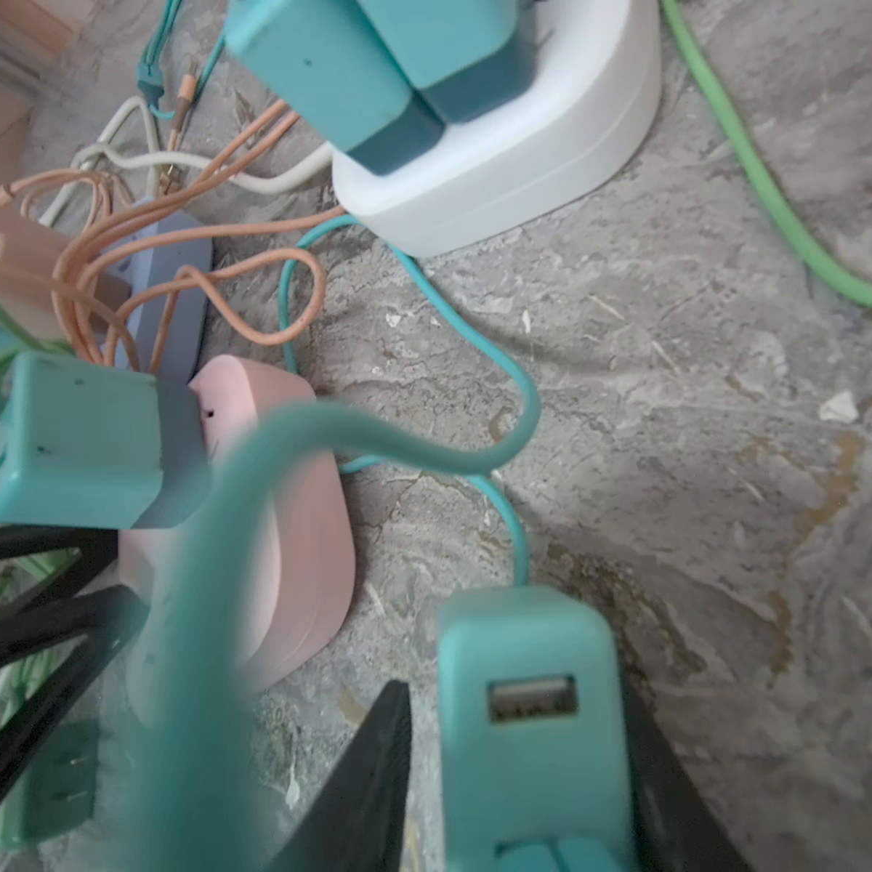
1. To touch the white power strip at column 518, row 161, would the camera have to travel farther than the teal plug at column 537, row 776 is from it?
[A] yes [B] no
A
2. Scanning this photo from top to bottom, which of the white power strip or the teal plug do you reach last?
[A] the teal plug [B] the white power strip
A
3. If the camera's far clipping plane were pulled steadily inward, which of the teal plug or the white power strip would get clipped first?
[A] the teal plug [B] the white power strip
B
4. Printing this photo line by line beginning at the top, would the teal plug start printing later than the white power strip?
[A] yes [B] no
A
